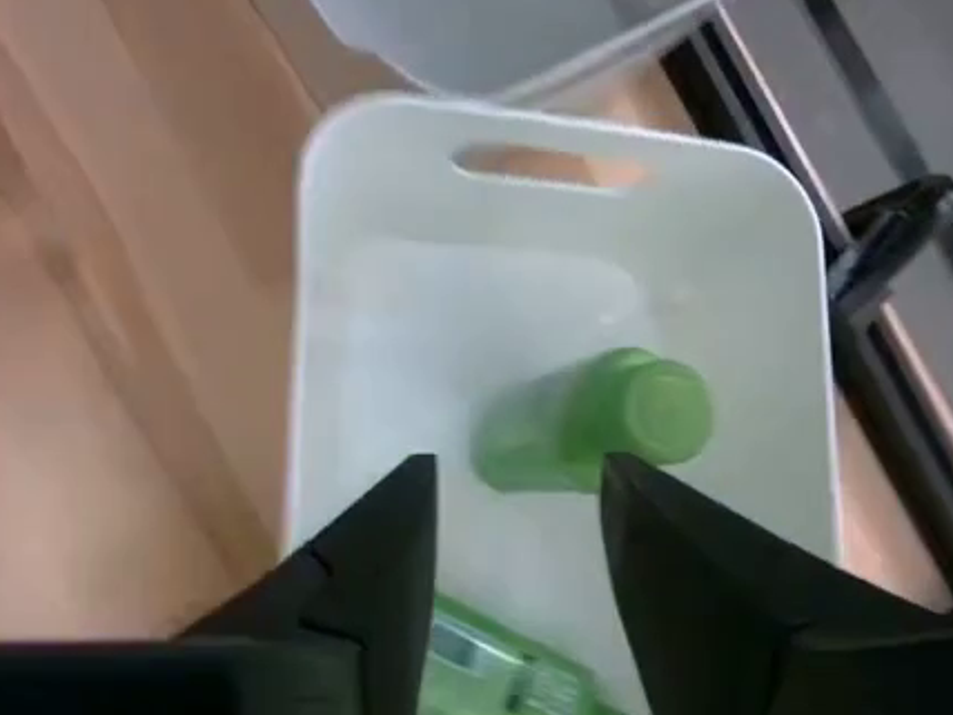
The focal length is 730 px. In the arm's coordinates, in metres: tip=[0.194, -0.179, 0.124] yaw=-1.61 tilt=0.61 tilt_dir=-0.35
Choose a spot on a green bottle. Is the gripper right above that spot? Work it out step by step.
Green bottle: pixel (626, 404)
Going straight down, the gripper lands at: (411, 512)
Error right in the picture ~ 0.028 m
Error up in the picture ~ 0.020 m
Picture right, in the arm's axes = (cos(yaw), sin(yaw)) = (cos(-1.61), sin(-1.61)) = (-0.039, -0.999)
Picture up, in the arm's axes = (-sin(yaw), cos(yaw)) = (0.999, -0.039)
Move = error right * picture right + error up * picture up = 0.028 * (-0.039, -0.999) + 0.020 * (0.999, -0.039) = (0.019, -0.029) m
Target = tip + move = (0.194, -0.179) + (0.019, -0.029) = (0.213, -0.208) m
Length of the move = sqrt(0.019**2 + (-0.029)**2) = 0.035 m
Lined up (within 0.02 m)? 0.035 >= 0.02, so no
